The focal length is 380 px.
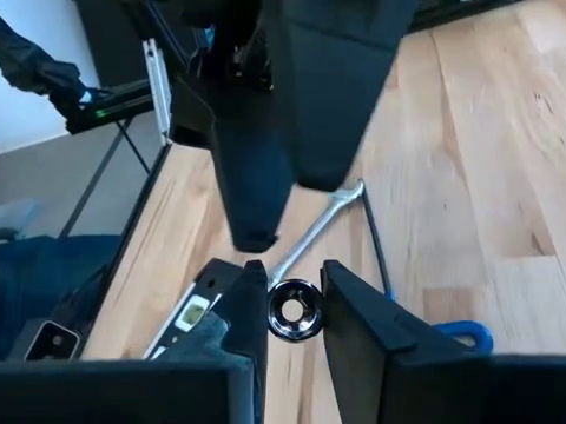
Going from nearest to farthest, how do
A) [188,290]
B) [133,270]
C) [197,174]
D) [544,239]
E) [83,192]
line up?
[544,239], [188,290], [133,270], [197,174], [83,192]

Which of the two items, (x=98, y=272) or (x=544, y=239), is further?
(x=98, y=272)

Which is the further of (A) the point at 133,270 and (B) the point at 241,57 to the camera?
(A) the point at 133,270

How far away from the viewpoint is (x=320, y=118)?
8.4cm

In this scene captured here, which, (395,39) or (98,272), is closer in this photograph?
(395,39)

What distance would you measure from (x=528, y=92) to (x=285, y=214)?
0.254 meters

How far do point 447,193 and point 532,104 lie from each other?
0.403 feet

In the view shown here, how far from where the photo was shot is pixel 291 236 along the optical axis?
1.185 ft

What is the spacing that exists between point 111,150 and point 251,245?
2323 millimetres

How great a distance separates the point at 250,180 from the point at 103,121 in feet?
2.242

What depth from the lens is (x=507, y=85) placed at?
38.3 cm

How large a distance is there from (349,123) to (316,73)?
1.3cm

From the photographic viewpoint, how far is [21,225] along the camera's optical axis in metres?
0.825

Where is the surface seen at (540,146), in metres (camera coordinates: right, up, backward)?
(0.212, 0.054, -0.327)

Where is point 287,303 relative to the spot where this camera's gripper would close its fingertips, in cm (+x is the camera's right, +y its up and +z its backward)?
(-0.3, -0.5, 0.9)

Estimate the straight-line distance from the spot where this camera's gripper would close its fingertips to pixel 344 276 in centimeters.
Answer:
1.9

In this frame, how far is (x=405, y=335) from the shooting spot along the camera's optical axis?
2.58 inches

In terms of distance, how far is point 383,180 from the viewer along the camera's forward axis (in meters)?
0.364

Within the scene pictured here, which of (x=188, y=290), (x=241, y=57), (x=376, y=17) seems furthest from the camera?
(x=188, y=290)

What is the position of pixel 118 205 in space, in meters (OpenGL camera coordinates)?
(-0.796, 0.031, -1.794)

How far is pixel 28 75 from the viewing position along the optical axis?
599mm

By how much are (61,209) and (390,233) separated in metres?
2.042

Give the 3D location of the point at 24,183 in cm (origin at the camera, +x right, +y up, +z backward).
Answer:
(-165.1, 18.4, -231.9)

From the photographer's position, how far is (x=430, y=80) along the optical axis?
43.0 cm

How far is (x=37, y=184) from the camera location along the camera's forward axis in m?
2.235

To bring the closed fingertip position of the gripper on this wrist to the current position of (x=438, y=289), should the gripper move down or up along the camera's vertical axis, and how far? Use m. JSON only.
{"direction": "down", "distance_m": 0.037}

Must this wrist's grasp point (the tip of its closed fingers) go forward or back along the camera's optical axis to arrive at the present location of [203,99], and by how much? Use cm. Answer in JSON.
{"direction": "forward", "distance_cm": 3.6}
